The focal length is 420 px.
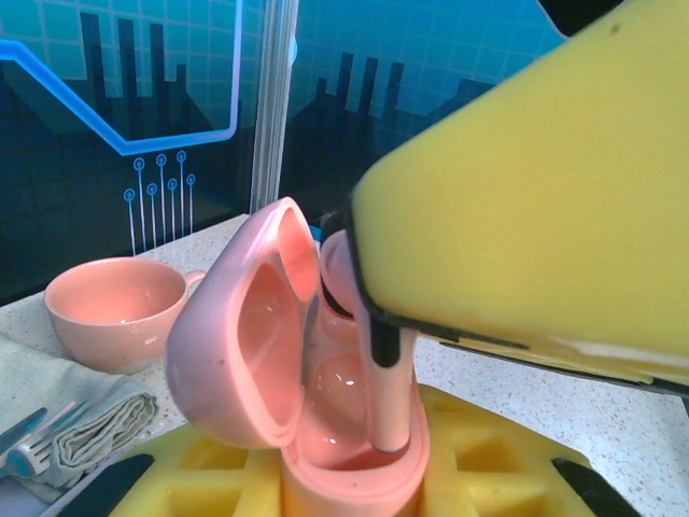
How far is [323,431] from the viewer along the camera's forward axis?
0.06m

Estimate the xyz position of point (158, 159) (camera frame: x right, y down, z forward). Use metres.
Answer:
(-0.258, -0.136, 0.579)

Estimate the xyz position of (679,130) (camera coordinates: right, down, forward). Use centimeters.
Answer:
(2.6, -1.0, 3.2)

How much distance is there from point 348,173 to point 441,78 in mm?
216

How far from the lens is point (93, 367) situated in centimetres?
36.1

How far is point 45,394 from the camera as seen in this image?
0.33m

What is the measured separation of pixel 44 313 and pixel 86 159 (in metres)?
0.18

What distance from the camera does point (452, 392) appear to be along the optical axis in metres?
0.44

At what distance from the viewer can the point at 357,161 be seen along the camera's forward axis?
2.349 feet

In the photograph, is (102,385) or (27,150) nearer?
(102,385)

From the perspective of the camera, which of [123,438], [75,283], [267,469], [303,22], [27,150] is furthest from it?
[303,22]

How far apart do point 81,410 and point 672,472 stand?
0.53 m

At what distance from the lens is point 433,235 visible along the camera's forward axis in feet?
0.14

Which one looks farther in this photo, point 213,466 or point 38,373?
point 38,373

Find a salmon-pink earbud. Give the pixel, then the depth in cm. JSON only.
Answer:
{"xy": [390, 377], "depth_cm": 5.3}

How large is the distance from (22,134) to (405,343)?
0.52 meters

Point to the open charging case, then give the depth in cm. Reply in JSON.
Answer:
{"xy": [253, 345], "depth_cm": 6.1}

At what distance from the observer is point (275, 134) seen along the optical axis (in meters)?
0.75

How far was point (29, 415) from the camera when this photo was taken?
32.1 centimetres
